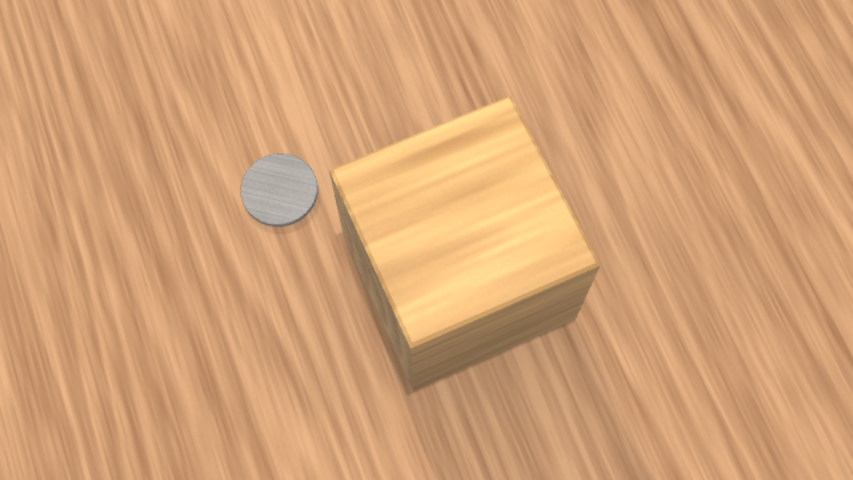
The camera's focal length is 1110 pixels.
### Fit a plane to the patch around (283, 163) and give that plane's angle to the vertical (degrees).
About 90 degrees

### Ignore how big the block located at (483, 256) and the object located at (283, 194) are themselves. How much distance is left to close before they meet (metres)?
About 0.01 metres

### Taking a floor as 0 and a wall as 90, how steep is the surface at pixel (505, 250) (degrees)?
About 0 degrees

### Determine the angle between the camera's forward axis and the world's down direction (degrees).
About 20 degrees

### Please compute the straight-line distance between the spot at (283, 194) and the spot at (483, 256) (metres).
About 0.08 metres

